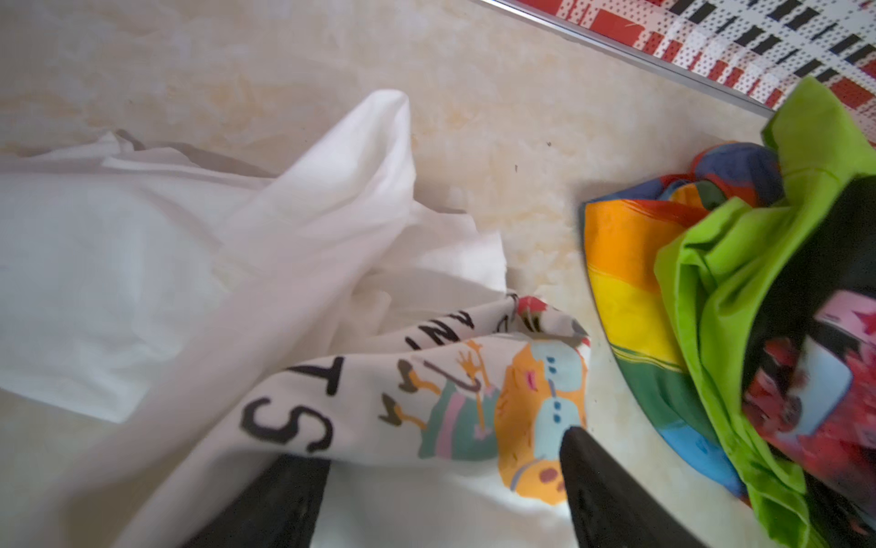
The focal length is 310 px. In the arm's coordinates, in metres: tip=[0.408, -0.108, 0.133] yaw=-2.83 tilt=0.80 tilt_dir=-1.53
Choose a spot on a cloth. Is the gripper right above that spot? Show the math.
Cloth: at (637, 219)
Spot straight below the gripper: (391, 405)
Gap right in the image ≈ 0.187 m
Gap up in the image ≈ 0.130 m
Image right, in the arm's axes = (cos(yaw), sin(yaw)) = (cos(-2.83), sin(-2.83)) = (-0.952, -0.307)
Image up, in the arm's axes = (-sin(yaw), cos(yaw)) = (0.307, -0.952)
Move = gap right × image right + gap up × image up = 0.187 × (-0.952, -0.307) + 0.130 × (0.307, -0.952) = (-0.138, -0.181) m
Goal = tip + move = (0.408, -0.108) + (-0.138, -0.181) = (0.270, -0.289) m
Distance to move = √((-0.138)² + (-0.181)²) = 0.228 m
Lined up (within 0.02 m)? 0.228 ≥ 0.02, so no
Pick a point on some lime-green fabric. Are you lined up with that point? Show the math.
Lime-green fabric: at (719, 267)
Spot straight below the gripper: (391, 405)
Gap right in the image ≈ 0.215 m
Gap up in the image ≈ 0.085 m
Image right, in the arm's axes = (cos(yaw), sin(yaw)) = (cos(-2.83), sin(-2.83)) = (-0.952, -0.307)
Image up, in the arm's axes = (-sin(yaw), cos(yaw)) = (0.307, -0.952)
Move = gap right × image right + gap up × image up = 0.215 × (-0.952, -0.307) + 0.085 × (0.307, -0.952) = (-0.179, -0.147) m
Goal = tip + move = (0.408, -0.108) + (-0.179, -0.147) = (0.229, -0.255) m
Distance to move = √((-0.179)² + (-0.147)²) = 0.232 m
Lined up (within 0.02 m)? 0.232 ≥ 0.02, so no
